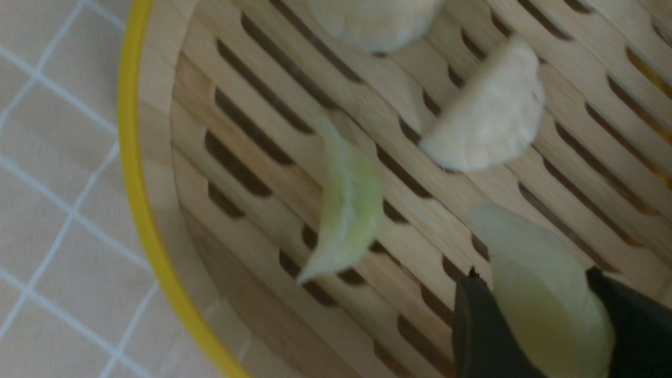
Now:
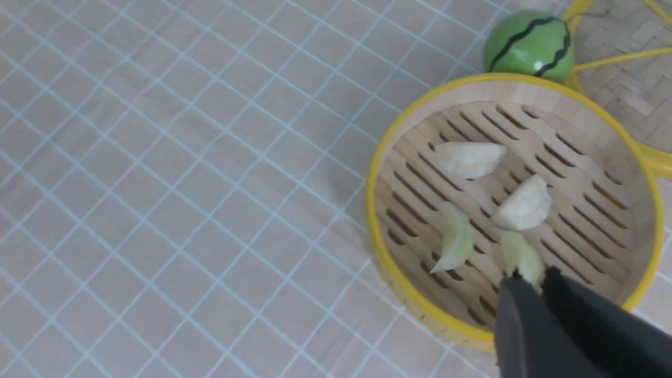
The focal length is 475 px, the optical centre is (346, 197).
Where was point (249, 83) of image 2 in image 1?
out of view
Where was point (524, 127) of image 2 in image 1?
out of view
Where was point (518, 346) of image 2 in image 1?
on the gripper
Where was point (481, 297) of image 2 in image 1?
[400, 316]
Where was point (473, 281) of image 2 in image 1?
[385, 285]
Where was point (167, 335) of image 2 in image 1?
out of view
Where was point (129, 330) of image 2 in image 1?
out of view
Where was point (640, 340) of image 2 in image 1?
on the gripper
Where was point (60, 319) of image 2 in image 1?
out of view
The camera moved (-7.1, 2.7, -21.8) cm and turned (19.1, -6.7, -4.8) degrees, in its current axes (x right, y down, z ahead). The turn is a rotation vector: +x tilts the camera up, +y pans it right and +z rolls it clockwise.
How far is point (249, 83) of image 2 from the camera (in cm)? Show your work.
Match in image 1: out of view, so can't triangulate
Estimated depth ≈ 49.4 cm
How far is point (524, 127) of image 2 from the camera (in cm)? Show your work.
Match in image 1: out of view, so can't triangulate
Estimated depth ≈ 42.8 cm
